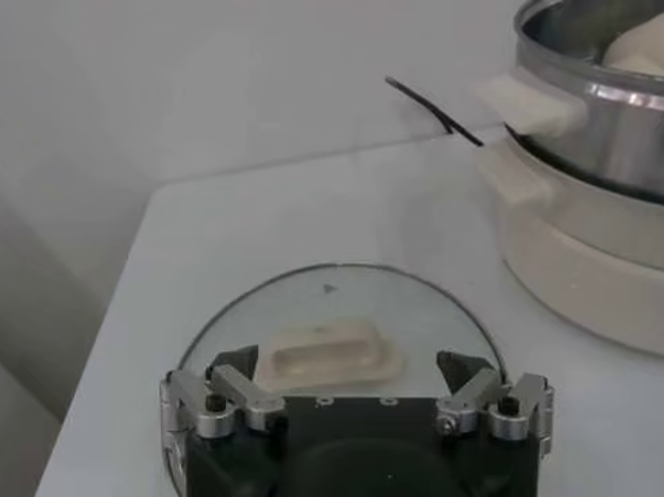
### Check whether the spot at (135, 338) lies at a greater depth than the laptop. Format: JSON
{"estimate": null}

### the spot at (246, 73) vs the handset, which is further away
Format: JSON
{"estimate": null}

### Looking from the camera, how much further away is the spot at (194, 303) than the spot at (540, 57), in centimeters? Format: JSON
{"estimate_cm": 16.9}

### Give a pixel on the steamer, and its distance along the optical axis in centimeters. Format: JSON
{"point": [649, 149], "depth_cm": 26.6}

### Estimate how far from the lens the spot at (499, 134) is. Give it in centimeters. Format: JSON
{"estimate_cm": 65.8}

